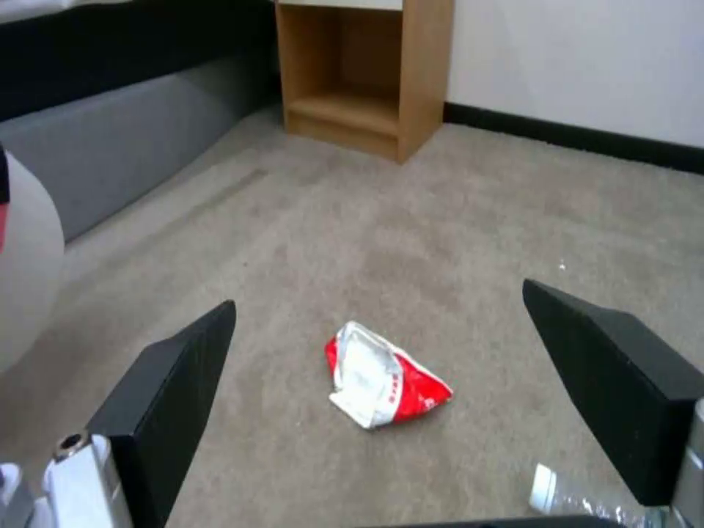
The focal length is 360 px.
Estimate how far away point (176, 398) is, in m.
0.09
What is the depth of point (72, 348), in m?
0.52
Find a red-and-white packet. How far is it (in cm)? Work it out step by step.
Pixel: (385, 385)
Edges: (326, 345), (417, 416)
Apparent span = √((417 − 326)² + (416 − 345)²) = 115 px
Actual span ≈ 13.6 cm
Distance from the camera = focal length × actual span / apparent span = 360 × 13.6 / 115 = 42.6 cm
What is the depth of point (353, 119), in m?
0.99
